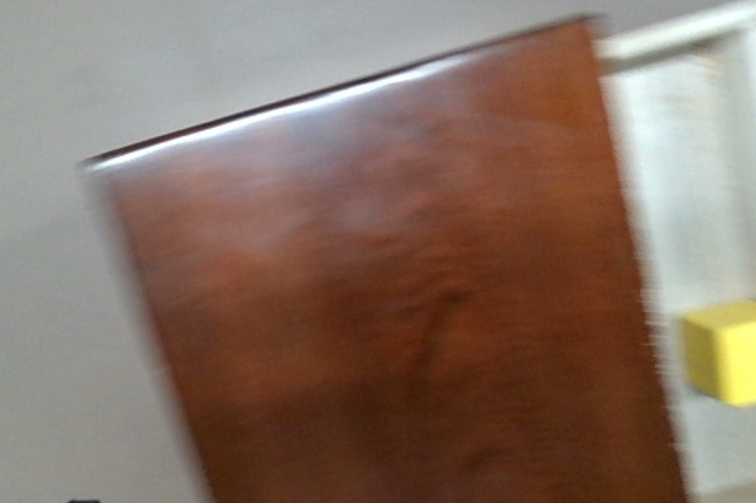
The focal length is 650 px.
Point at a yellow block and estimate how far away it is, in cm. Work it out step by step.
Pixel: (745, 347)
Endpoints: (741, 301), (752, 403)
Span in pixels = sqrt((752 - 741)^2 + (403 - 301)^2) = 103 px
Real span: about 6.6 cm
Distance from the camera = focal length * real span / span in pixels = 650 * 6.6 / 103 = 41.7 cm
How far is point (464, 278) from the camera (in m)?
0.33
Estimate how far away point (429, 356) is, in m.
0.33
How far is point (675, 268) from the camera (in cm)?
42.5
